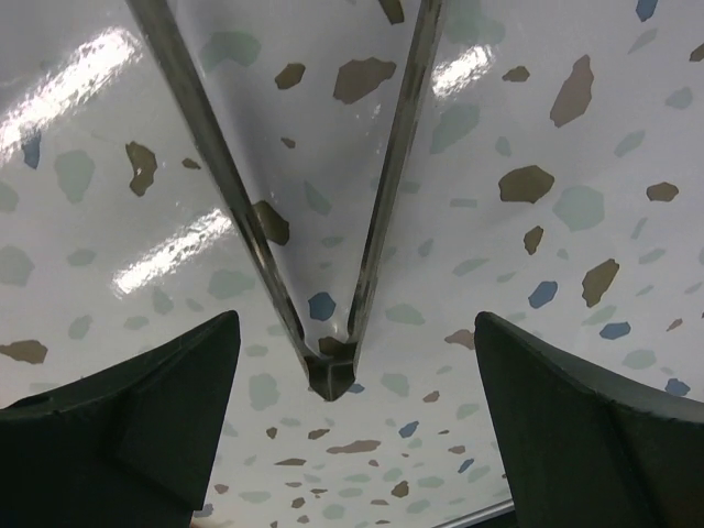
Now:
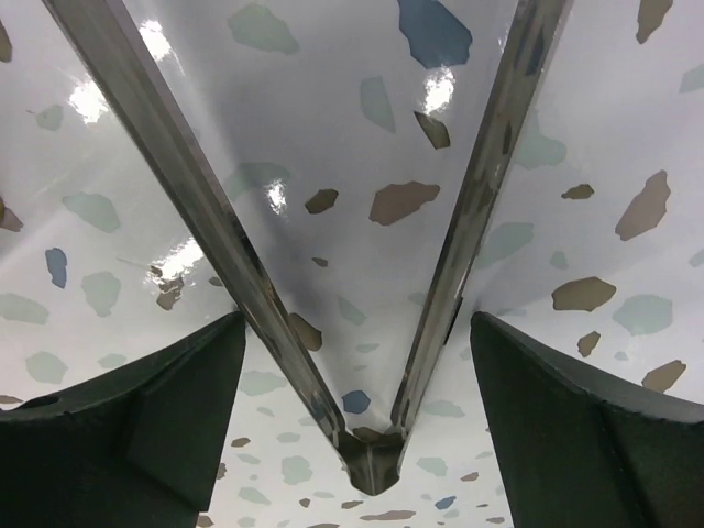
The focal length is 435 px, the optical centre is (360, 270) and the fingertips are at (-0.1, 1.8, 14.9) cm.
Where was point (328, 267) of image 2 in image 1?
[295, 149]
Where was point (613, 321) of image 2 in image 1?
[553, 215]
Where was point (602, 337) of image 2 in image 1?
[544, 232]
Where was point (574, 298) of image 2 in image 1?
[518, 188]
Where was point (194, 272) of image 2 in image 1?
[167, 151]
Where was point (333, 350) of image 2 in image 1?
[300, 244]
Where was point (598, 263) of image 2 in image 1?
[537, 151]
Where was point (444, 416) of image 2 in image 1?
[406, 323]
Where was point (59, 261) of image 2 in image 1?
[33, 137]
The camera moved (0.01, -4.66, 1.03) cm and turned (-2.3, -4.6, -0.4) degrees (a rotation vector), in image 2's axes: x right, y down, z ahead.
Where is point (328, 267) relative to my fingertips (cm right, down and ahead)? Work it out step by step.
Same point in image 1: (295, 149)
Lens distortion: small
With the camera's turn undone = (295, 149) rotated by (2.3, 4.6, 0.4) degrees = (331, 131)
Shift in y = 131 - 267 = -136 px
Pixels from centre = 131 - 270 = -139 px
Depth = (focal length * move down - pixels from centre * move ahead) / shift = (435 * (-4.66) - (-139) * 1.03) / (-136) = (-2027.1 - (-143.17)) / (-136) = -1883.93 / (-136) = 13.9 cm
Right of the camera = (x - centre x) * depth / focal length = (328 - 360) * 13.9 / 435 = -1.0 cm
Down from the camera = (y - centre y) * depth / focal length = (267 - 270) * 13.9 / 435 = -0.1 cm
From the fingertips = (right, down, depth) - fingertips = (-1.0, -0.1, 13.9) - (-0.1, 1.8, 14.9) = (-0.9, -1.9, -1.0) cm
Is that point where the fingertips would close? no
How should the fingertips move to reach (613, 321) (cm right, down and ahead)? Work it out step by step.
Same point in image 1: (553, 215)
Lens distortion: small
With the camera's turn undone = (553, 215) rotated by (2.3, 4.6, 0.4) degrees = (598, 196)
Shift in y = 196 - 321 = -125 px
Pixels from centre = 196 - 270 = -74 px
Depth = (focal length * move down - pixels from centre * move ahead) / shift = (435 * (-4.66) - (-74) * 1.03) / (-125) = (-2027.1 - (-76.22)) / (-125) = -1950.88 / (-125) = 15.6 cm
Right of the camera = (x - centre x) * depth / focal length = (613 - 360) * 15.6 / 435 = 9.1 cm
Down from the camera = (y - centre y) * depth / focal length = (321 - 270) * 15.6 / 435 = 1.8 cm
From the fingertips = (right, down, depth) - fingertips = (9.1, 1.8, 15.6) - (-0.1, 1.8, 14.9) = (9.2, 0.0, 0.7) cm
Is that point where the fingertips would close? no
